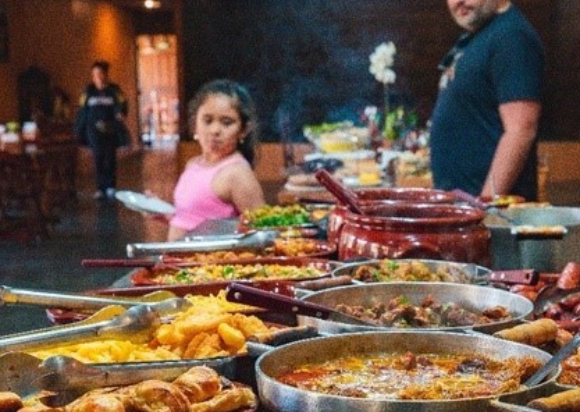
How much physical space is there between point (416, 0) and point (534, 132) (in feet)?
39.1

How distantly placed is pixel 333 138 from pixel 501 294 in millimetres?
4646

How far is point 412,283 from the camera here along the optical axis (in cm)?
164

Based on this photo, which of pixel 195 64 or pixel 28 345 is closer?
pixel 28 345

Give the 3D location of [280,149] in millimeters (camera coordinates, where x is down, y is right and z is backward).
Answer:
(-740, -126, -13292)

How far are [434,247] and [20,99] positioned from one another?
13.5m

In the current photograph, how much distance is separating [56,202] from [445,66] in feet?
26.4

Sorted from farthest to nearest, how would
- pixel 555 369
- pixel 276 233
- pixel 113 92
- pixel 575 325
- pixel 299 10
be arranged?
pixel 299 10 > pixel 113 92 > pixel 276 233 > pixel 575 325 > pixel 555 369

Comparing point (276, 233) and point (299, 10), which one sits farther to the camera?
point (299, 10)

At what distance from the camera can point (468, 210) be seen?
2.09 meters

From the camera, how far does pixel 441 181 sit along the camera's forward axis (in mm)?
3377

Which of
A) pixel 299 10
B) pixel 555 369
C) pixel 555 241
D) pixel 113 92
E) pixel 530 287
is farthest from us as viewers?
pixel 299 10

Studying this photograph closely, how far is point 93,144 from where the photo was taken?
1202cm

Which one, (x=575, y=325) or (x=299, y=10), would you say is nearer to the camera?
(x=575, y=325)

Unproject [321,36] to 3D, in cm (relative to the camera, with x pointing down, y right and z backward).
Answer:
(-244, 46, -1459)

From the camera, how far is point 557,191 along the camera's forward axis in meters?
11.6

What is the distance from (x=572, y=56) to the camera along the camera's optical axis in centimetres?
1388

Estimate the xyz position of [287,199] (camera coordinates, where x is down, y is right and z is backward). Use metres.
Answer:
(-0.03, -0.01, -4.46)

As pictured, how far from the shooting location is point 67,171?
37.6ft

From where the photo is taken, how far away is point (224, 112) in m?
3.68

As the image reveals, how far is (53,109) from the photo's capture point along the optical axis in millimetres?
15011

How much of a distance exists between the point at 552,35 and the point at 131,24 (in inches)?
339

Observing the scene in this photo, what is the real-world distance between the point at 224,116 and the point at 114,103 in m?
8.79
